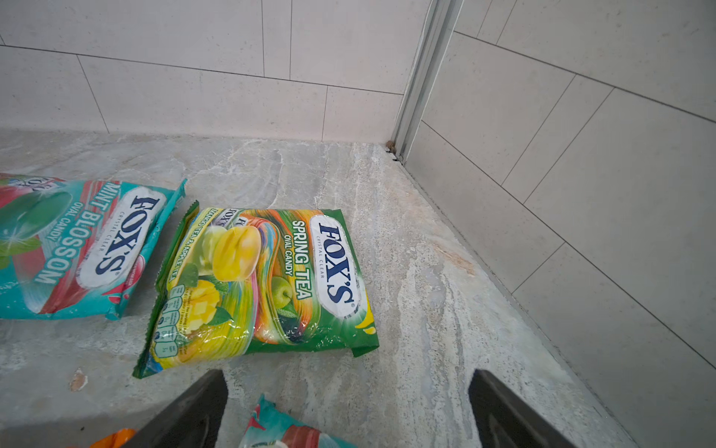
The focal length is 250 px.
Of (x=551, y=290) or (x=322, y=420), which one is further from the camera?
(x=551, y=290)

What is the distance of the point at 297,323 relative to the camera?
6.56 inches

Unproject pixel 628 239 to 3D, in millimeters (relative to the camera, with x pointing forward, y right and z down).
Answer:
(225, 254, -2)

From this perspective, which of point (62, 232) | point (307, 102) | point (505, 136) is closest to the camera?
point (62, 232)

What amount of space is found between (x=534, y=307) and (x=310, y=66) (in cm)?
43.5

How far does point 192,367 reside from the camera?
163 mm

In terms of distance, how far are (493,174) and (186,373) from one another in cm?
38.6

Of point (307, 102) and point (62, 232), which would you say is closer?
point (62, 232)

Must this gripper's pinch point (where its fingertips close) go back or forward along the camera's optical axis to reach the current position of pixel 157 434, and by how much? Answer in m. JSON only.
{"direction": "back", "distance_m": 0.028}

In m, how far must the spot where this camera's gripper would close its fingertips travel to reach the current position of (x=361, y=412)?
0.088

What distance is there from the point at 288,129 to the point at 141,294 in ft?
1.077

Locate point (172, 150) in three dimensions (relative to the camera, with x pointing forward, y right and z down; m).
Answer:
(0.323, -0.221, -0.109)

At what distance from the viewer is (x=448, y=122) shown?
0.402 metres

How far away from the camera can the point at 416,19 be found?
384mm

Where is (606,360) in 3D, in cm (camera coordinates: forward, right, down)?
(24.3, 25.5, 10.7)

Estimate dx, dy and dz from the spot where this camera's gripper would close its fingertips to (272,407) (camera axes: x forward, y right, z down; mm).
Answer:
(53, -41, 40)

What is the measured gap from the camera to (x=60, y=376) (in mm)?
146

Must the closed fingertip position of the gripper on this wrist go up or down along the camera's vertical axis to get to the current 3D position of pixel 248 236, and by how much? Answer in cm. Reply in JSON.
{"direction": "up", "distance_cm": 5.4}

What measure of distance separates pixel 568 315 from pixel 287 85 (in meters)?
0.461

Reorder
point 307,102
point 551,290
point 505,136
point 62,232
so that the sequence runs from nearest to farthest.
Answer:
point 62,232
point 551,290
point 505,136
point 307,102

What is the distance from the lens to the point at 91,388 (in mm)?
145

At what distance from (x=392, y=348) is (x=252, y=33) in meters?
0.398

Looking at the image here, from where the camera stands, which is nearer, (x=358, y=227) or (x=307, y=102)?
(x=358, y=227)

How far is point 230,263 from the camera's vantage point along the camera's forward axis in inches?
6.98

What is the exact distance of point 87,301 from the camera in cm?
15.6

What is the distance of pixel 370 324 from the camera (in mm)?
179

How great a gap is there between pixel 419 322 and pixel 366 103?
373 millimetres
